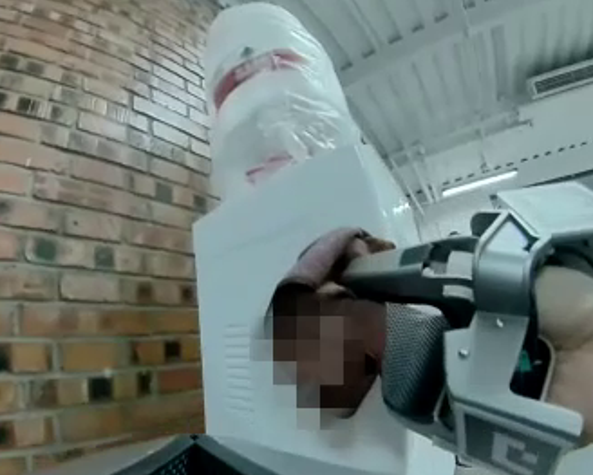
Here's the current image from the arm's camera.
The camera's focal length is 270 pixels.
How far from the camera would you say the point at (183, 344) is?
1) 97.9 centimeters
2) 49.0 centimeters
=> 2
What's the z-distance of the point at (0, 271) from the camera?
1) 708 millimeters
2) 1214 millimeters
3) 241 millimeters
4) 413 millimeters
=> 3
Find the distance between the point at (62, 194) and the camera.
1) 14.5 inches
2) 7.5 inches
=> 1
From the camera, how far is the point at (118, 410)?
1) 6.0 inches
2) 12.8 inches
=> 2
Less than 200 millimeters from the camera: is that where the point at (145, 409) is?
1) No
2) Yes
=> 1
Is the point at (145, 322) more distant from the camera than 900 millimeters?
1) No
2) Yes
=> 1
